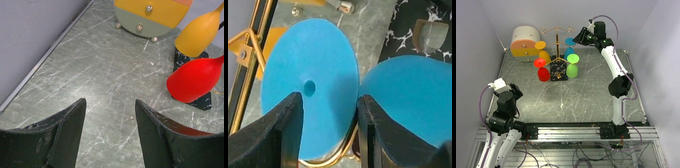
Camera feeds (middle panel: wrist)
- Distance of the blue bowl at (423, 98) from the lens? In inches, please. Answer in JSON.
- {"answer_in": 9.5}
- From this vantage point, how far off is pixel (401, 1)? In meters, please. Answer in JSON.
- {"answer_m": 0.459}
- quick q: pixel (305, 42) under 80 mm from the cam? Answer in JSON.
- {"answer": false}
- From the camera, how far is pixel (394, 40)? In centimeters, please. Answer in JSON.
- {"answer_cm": 45.9}
